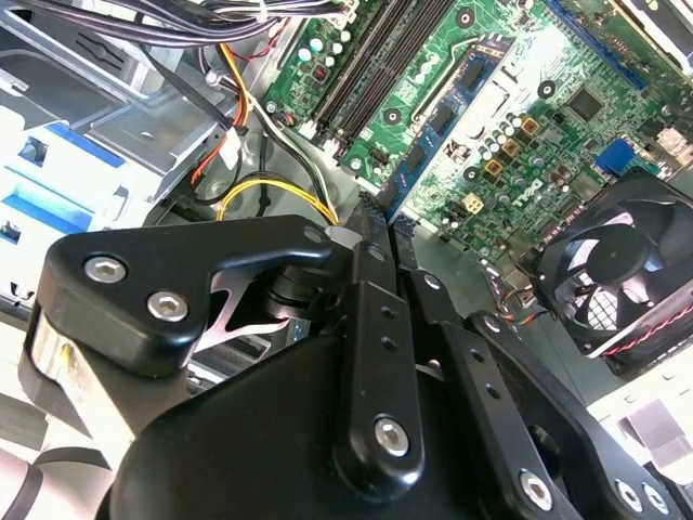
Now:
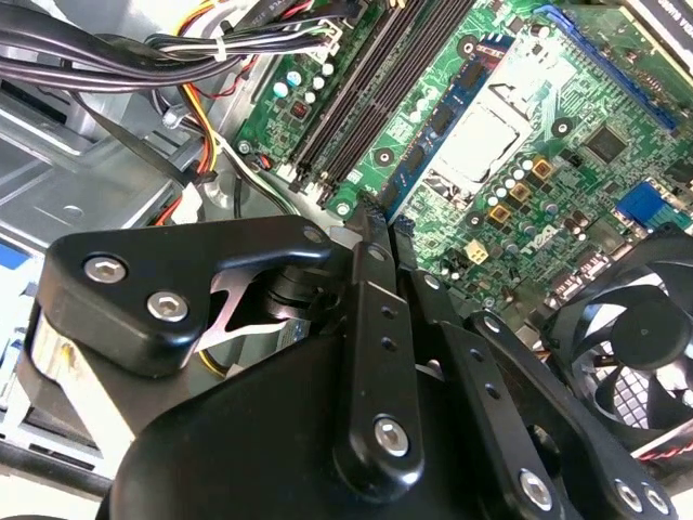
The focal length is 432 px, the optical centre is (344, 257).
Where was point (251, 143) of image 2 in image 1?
[277, 104]
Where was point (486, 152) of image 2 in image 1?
[481, 111]
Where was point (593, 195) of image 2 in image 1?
[575, 151]
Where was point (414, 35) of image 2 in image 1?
[418, 7]
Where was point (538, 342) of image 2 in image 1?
[528, 285]
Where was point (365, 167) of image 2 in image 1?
[375, 125]
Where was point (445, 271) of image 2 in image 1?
[446, 220]
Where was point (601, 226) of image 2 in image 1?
[583, 180]
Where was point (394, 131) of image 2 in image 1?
[401, 93]
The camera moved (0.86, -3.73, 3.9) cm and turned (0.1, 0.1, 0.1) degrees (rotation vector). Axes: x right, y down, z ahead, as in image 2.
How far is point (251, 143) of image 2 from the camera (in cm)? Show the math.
Match in image 1: (277, 104)
Lens distortion: small
Corrected for the turn = (277, 104) rotated by (-0.1, -0.1, -0.1) degrees = (276, 105)
Disparity in y = 105 − 143 = -38 px
Pixels from centre = 105 − 257 = -152 px
Depth = (focal length × move down − pixels from centre × move ahead) / disparity = (432 × (-3.73) − (-152) × 3.9) / (-38) = (-1611.36 − (-592.8)) / (-38) = -1018.56 / (-38) = 26.8 cm
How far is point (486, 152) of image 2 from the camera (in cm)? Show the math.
Match in image 1: (481, 111)
Lens distortion: small
Corrected for the turn = (481, 111) rotated by (-0.1, -0.1, -0.1) degrees = (480, 112)
Disparity in y = 112 − 152 = -40 px
Pixels from centre = 112 − 257 = -145 px
Depth = (focal length × move down − pixels from centre × move ahead) / disparity = (432 × (-3.73) − (-145) × 3.9) / (-40) = (-1611.36 − (-565.5)) / (-40) = -1045.86 / (-40) = 26.1 cm
